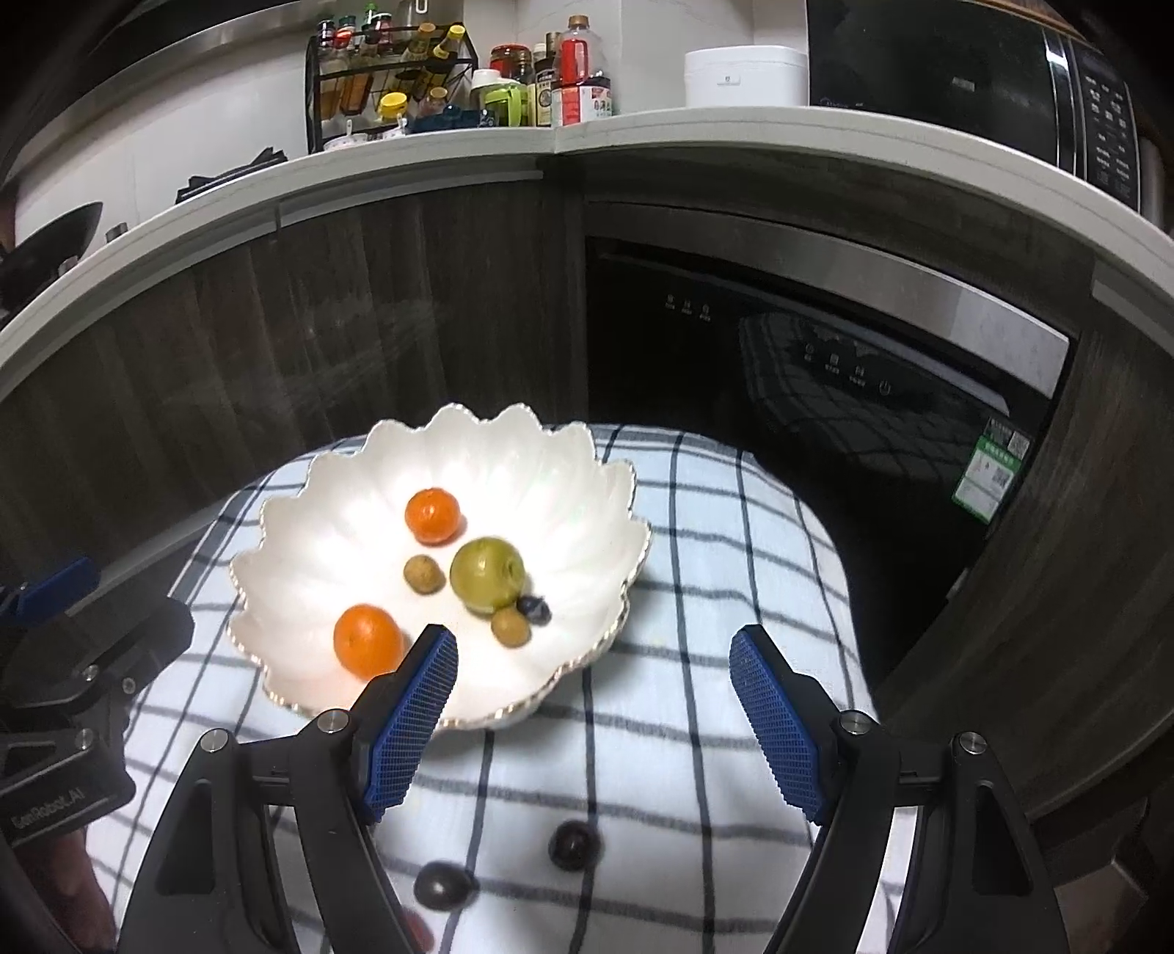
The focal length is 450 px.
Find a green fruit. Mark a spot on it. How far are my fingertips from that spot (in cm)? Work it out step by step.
Where the fingertips would meet: pixel (596, 629), depth ≈ 12.9 cm
Green fruit: pixel (486, 574), depth ≈ 26.3 cm
Forward = object depth − fingertip depth = 26.3 − 12.9 = 13.4 cm
Right of the fingertips ≈ -6.4 cm
Down from the fingertips ≈ 0.5 cm
Total distance = √(forward² + right² + down²) = √(13.4² + (-6.4)² + 0.5²) = 14.9 cm
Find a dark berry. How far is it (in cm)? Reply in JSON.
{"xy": [577, 846], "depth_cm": 16.3}
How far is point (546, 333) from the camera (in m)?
0.666
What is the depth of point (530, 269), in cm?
58.8
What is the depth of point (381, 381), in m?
0.545
